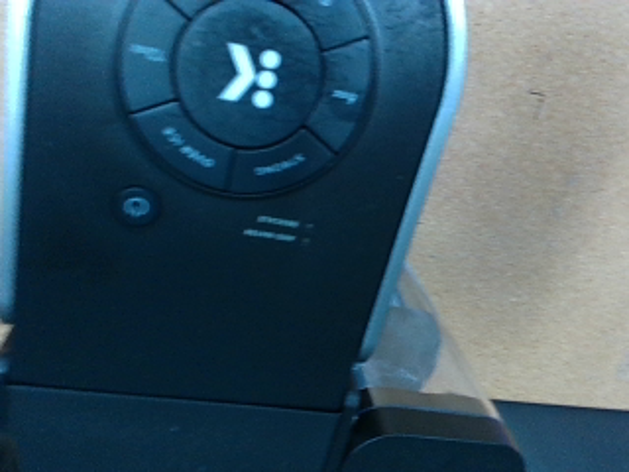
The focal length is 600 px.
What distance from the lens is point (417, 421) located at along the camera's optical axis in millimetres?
232

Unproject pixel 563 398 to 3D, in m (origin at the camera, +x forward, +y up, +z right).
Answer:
(0.646, -0.174, 0.254)

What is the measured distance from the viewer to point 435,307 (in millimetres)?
573

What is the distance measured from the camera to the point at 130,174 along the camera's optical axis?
166mm

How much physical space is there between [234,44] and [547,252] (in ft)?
1.559

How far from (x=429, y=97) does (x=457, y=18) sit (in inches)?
0.85

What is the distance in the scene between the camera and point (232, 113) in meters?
0.162

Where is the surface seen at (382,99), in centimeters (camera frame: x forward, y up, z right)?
(16.8, 3.8, 1.6)

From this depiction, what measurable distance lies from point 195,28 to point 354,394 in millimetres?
131

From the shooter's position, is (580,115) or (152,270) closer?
(152,270)

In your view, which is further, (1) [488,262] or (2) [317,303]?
(1) [488,262]

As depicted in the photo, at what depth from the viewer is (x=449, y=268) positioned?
55.7cm

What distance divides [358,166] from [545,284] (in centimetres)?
45.7

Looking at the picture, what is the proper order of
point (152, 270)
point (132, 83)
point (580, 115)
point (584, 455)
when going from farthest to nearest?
point (584, 455) → point (580, 115) → point (152, 270) → point (132, 83)

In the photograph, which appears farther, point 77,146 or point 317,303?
point 317,303

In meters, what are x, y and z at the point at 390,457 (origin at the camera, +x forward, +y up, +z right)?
(0.225, -0.083, 0.024)

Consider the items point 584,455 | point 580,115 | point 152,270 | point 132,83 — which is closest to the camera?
point 132,83

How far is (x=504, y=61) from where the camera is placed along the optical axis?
48.3cm

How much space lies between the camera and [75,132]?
0.159m

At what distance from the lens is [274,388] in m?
0.203

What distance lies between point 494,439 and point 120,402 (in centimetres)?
13.9

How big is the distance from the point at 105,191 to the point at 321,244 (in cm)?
6.4

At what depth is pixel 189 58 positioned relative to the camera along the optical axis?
6.11 inches
